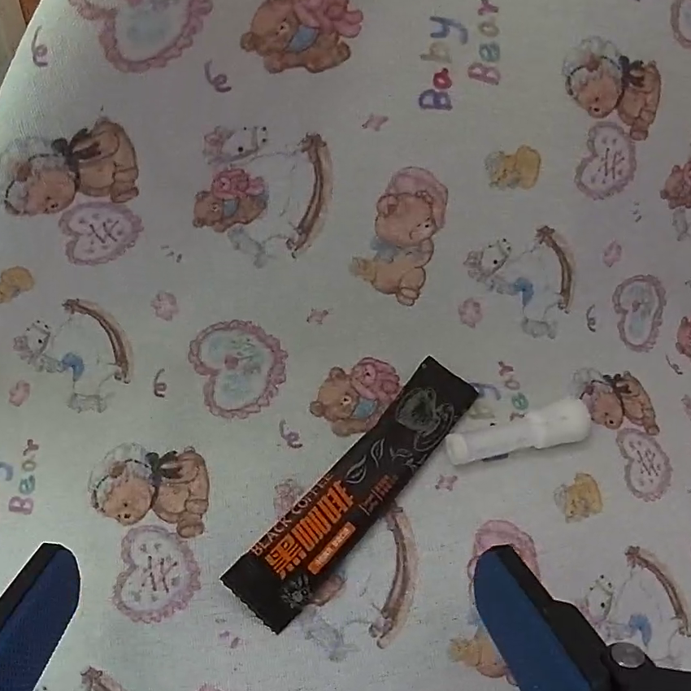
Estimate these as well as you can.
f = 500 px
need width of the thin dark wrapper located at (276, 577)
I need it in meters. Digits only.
0.019
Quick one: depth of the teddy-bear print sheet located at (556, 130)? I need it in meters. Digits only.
0.119
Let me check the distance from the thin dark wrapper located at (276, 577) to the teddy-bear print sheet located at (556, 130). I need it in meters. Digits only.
0.156
